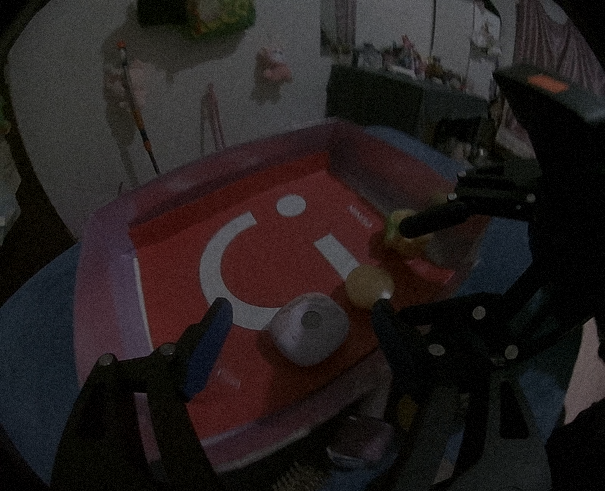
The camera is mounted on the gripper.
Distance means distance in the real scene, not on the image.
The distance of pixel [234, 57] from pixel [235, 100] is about 251 mm.
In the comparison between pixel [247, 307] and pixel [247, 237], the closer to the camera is pixel [247, 307].
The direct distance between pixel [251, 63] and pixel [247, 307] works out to 1271 mm.
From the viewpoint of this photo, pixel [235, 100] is 1055 mm away.
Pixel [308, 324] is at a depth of 141 mm.
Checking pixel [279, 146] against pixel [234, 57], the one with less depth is pixel [279, 146].
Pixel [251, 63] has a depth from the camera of 948 mm.
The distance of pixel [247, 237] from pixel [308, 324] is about 118 mm.
